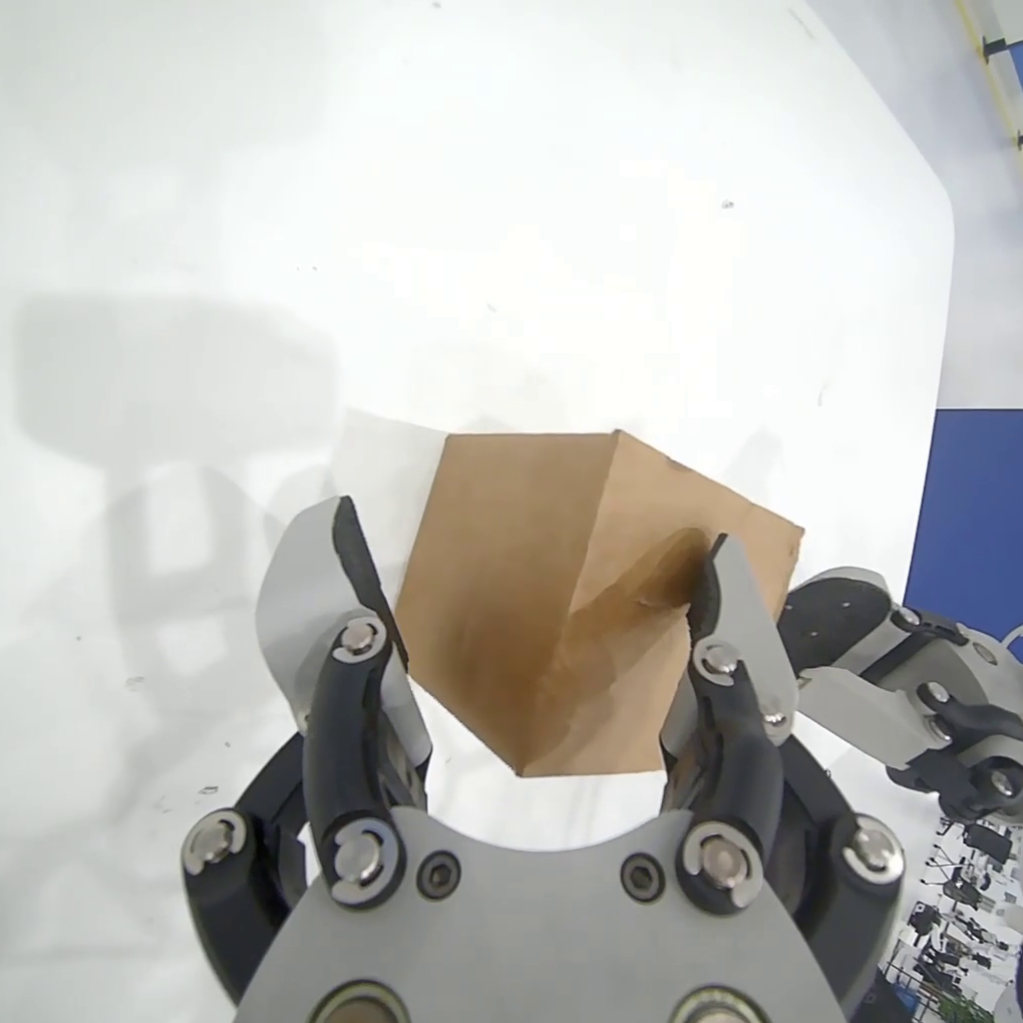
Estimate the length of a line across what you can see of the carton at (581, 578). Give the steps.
Actual size: about 8.0 cm
Edges: (491, 750), (652, 447)
Apparent size = sqrt((652 - 491)^2 + (750 - 447)^2) = 343 px
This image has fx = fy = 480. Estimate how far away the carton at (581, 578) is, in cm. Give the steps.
Depth = focal length * actual size / apparent size = 480 * 8.0 / 343 = 11.2 cm
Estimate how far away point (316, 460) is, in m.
0.141
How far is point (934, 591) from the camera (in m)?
1.167
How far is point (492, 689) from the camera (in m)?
0.115
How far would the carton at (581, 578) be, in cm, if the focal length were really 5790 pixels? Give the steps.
Depth = focal length * actual size / apparent size = 5790 * 8.0 / 343 = 135.0 cm
